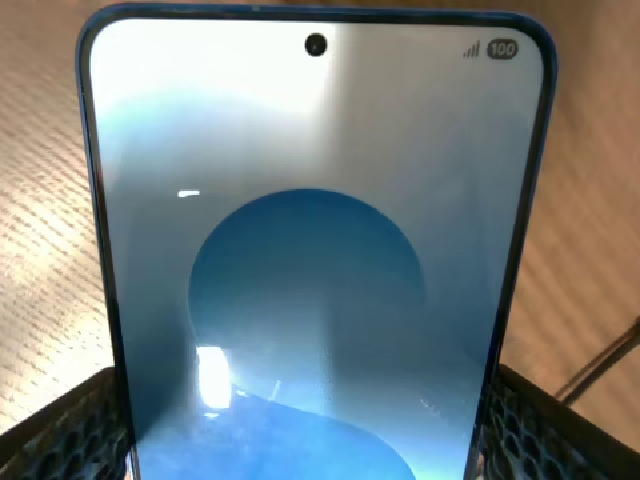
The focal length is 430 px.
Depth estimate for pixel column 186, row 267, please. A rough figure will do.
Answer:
Approximately 8 cm.
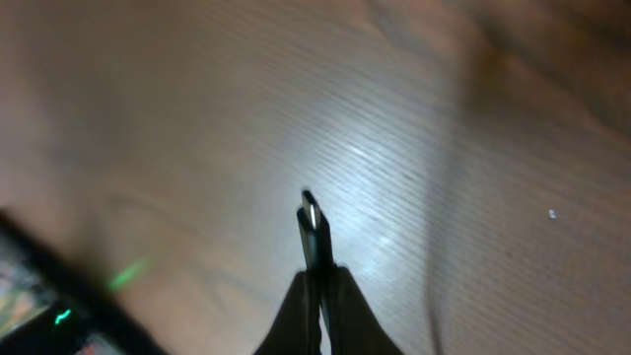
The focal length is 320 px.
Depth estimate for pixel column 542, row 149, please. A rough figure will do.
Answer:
Approximately 12 cm.
